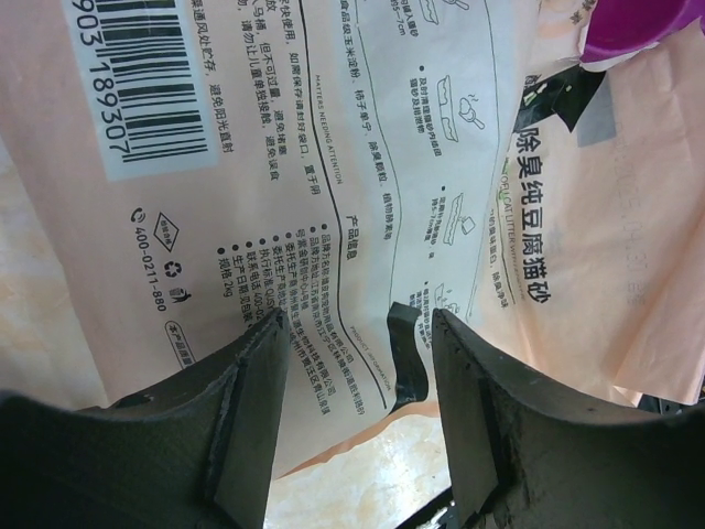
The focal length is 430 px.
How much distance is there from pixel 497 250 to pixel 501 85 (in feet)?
0.280

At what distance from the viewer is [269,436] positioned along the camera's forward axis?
0.392 ft

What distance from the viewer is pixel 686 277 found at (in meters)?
0.197

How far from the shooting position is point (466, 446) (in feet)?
0.329

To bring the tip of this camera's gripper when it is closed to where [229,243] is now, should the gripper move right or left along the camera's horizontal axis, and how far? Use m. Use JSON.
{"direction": "left", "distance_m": 0.041}

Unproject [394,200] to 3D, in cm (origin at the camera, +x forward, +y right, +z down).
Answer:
(15.8, 1.4, -2.4)

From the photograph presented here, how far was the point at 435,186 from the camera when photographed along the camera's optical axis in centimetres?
16.6

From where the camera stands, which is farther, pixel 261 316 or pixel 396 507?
pixel 396 507

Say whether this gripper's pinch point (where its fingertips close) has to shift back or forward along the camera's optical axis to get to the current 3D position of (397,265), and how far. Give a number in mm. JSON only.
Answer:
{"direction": "forward", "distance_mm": 24}

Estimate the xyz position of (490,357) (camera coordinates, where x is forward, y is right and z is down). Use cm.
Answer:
(9.9, 3.1, 2.1)

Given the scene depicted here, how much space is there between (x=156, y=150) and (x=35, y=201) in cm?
4.3

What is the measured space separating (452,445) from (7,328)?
0.555ft

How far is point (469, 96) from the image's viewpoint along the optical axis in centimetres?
16.4

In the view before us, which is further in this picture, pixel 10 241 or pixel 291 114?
pixel 10 241

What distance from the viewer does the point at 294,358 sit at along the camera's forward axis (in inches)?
5.94

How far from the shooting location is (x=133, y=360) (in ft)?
0.451

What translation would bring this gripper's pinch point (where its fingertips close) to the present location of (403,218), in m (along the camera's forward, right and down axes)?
(0.014, 0.016, -0.037)

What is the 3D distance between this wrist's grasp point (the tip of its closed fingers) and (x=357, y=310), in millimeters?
22

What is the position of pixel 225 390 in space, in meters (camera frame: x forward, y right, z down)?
(0.083, -0.026, 0.024)

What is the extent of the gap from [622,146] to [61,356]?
277 millimetres

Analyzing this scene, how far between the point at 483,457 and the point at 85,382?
0.167 metres

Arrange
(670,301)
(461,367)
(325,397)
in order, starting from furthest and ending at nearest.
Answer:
(670,301) > (325,397) > (461,367)

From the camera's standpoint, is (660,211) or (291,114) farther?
(660,211)

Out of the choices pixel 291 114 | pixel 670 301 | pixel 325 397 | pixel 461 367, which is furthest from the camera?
pixel 670 301

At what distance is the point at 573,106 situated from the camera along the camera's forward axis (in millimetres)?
216

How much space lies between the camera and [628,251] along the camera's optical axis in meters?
0.214

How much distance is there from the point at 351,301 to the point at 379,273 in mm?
15
